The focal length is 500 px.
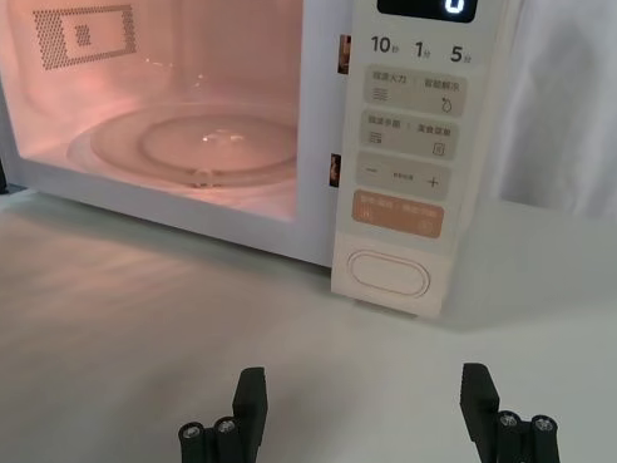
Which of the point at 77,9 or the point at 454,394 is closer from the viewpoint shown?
the point at 454,394

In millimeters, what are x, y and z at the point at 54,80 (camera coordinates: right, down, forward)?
(-253, -150, 502)

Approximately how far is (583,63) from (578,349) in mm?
352

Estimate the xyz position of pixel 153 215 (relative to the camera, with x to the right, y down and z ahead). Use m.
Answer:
(-0.133, -0.014, 0.436)

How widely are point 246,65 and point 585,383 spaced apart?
53.9 centimetres

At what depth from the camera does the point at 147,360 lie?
1.048 ft

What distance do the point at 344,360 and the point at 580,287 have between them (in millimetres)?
226

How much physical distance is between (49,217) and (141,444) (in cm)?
27.3

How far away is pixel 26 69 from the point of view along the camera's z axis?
46.4 cm

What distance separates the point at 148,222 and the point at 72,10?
23.9cm

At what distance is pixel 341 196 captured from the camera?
0.323 metres

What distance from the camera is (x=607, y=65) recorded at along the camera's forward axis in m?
0.522

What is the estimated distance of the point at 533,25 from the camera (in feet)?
1.751

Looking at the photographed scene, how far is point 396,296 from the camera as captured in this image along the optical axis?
345 millimetres

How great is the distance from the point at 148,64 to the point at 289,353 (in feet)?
1.480

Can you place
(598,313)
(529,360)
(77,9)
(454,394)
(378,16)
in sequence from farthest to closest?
(77,9) → (598,313) → (529,360) → (454,394) → (378,16)

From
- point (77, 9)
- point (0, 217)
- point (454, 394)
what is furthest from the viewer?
point (77, 9)

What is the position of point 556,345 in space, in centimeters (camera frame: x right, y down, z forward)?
(17.8, 8.2, 34.6)

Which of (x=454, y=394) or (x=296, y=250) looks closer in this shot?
(x=454, y=394)

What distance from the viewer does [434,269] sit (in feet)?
1.061

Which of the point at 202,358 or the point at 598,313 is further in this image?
the point at 598,313

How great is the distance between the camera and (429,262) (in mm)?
323

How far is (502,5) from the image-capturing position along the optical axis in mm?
241
